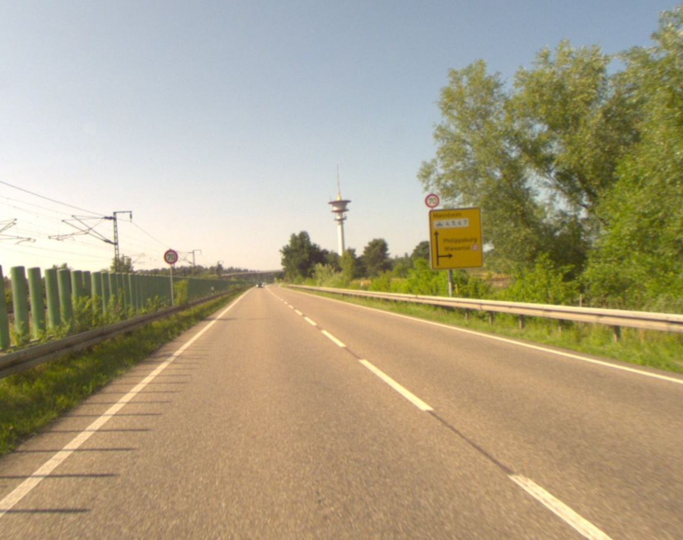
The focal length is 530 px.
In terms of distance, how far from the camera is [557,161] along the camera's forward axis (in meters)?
24.7

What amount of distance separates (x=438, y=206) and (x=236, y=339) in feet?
38.0

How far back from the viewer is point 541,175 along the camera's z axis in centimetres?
2535

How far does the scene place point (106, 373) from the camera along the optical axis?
8.83 meters

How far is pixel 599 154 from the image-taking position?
21602 mm

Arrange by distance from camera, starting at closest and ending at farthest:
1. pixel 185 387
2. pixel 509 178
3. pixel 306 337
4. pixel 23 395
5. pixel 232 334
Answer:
1. pixel 23 395
2. pixel 185 387
3. pixel 306 337
4. pixel 232 334
5. pixel 509 178

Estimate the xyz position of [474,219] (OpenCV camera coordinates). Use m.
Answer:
(5.21, -2.05, 23.12)

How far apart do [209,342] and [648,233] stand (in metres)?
13.7

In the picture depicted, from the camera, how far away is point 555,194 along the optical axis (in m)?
28.5

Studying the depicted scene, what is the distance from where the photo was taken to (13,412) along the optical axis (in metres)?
6.01

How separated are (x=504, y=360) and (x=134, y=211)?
39974mm

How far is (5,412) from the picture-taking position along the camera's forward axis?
19.5 feet

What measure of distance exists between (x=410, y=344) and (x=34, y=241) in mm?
41899

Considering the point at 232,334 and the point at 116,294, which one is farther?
the point at 232,334

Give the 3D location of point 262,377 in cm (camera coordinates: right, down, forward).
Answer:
(-142, 187, 910)

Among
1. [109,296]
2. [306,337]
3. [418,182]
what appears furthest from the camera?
[418,182]

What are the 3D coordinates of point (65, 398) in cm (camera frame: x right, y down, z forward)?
(-385, 179, 683)

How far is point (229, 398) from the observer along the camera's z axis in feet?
24.4

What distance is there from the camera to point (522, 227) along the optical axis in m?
23.3

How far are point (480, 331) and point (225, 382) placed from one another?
945 cm

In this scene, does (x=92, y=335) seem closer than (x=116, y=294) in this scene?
Yes

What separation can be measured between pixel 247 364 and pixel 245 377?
1.36m

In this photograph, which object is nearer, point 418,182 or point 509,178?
point 509,178
